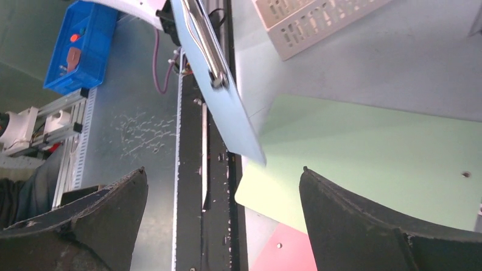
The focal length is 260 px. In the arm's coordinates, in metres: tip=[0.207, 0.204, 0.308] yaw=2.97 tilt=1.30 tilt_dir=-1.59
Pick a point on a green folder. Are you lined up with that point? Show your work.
Green folder: at (398, 156)
Going straight down, the gripper lands at: (319, 218)
Offset right in the picture ≈ 0.118 m
Offset up in the picture ≈ 0.078 m
Picture right, in the arm's axes = (cos(yaw), sin(yaw)) = (cos(2.97), sin(2.97)) = (-0.985, 0.171)
Picture up, in the arm's axes = (-sin(yaw), cos(yaw)) = (-0.171, -0.985)
Move = offset right × picture right + offset up × picture up = 0.118 × (-0.985, 0.171) + 0.078 × (-0.171, -0.985) = (-0.130, -0.057) m
Goal = tip + move = (0.207, 0.204) + (-0.130, -0.057) = (0.077, 0.147) m
Length of the move = √((-0.130)² + (-0.057)²) = 0.142 m
Lined up (within 0.02 m)? 0.142 ≥ 0.02, so no
